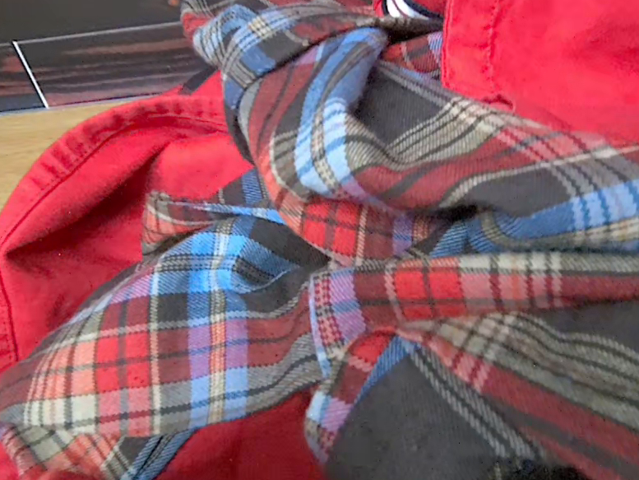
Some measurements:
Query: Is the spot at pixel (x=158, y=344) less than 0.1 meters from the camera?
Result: Nope
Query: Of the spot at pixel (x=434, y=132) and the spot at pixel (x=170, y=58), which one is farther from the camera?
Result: The spot at pixel (x=170, y=58), I'd say.
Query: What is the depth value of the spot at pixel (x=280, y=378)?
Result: Close to 0.159 meters.
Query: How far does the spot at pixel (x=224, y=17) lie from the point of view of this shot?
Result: The camera is 0.214 meters from the spot at pixel (x=224, y=17).
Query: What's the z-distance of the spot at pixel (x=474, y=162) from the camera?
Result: Close to 0.132 meters.
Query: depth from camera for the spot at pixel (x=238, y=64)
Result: Its depth is about 0.189 meters.
